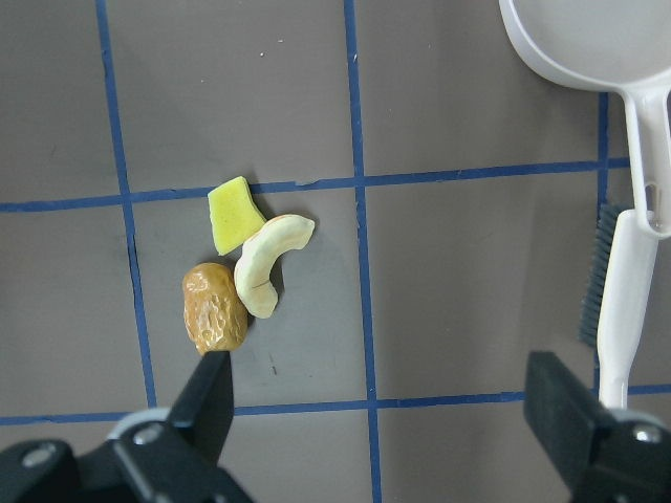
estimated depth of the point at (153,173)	503 millimeters
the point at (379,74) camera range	487 millimeters
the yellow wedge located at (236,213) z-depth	488 millimeters
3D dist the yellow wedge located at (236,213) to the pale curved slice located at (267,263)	62 millimeters
